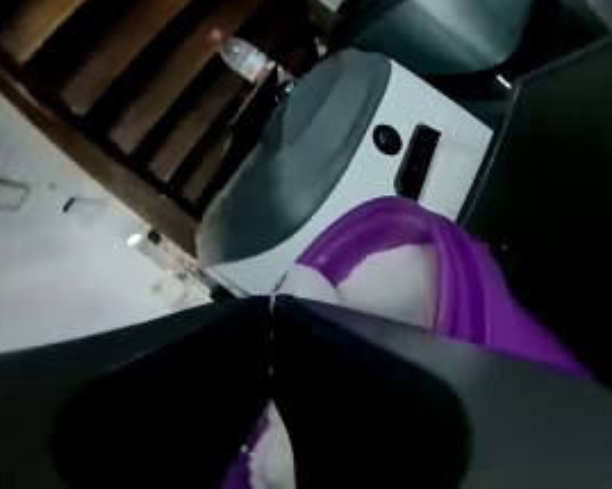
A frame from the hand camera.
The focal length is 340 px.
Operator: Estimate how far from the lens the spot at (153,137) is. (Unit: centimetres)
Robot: 130.7 centimetres.
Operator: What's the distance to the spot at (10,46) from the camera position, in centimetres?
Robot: 64.5 centimetres.
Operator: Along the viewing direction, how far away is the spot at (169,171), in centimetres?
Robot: 145.7 centimetres.
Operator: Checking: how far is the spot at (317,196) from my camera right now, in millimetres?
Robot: 471 millimetres.
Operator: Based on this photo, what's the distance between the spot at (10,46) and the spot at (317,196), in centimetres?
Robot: 96.1 centimetres.
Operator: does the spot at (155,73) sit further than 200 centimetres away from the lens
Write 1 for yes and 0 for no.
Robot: 0
